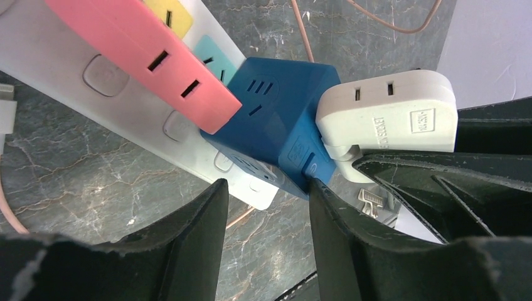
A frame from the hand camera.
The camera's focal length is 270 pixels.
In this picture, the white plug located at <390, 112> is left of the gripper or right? right
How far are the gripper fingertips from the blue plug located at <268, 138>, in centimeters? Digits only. 3.4
